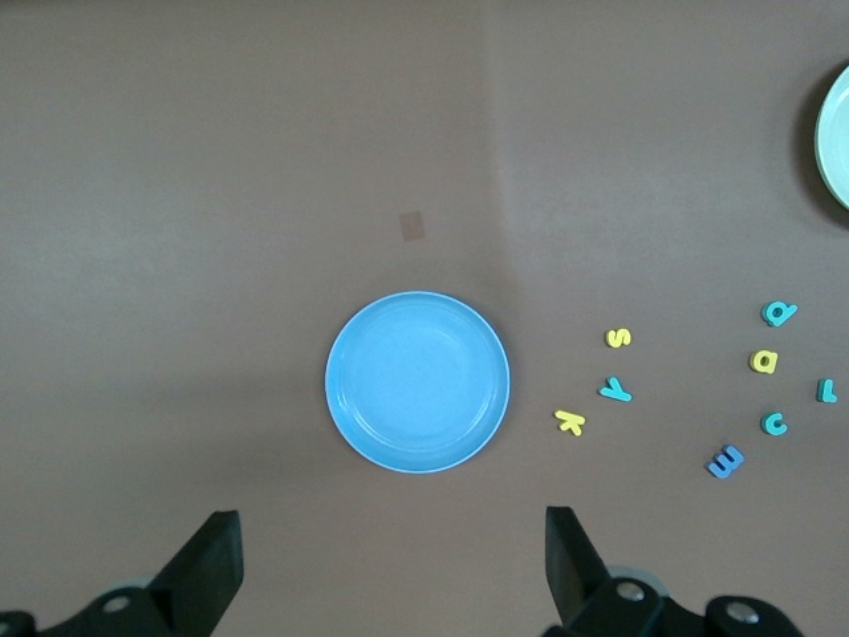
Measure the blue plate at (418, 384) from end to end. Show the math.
True size ≈ 19.7 cm
Edges: (325, 382), (510, 382)
Size in the image = 510 - 325 = 185 px
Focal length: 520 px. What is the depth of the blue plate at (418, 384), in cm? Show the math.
Distance from the camera = focal length × true size / size in the image = 520 × 19.7 / 185 = 55.4 cm
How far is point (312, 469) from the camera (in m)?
0.58
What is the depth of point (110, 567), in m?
0.59
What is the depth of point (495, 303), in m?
0.57
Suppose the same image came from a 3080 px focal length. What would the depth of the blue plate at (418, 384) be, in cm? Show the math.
Distance from the camera = focal length × true size / size in the image = 3080 × 19.7 / 185 = 328.0 cm
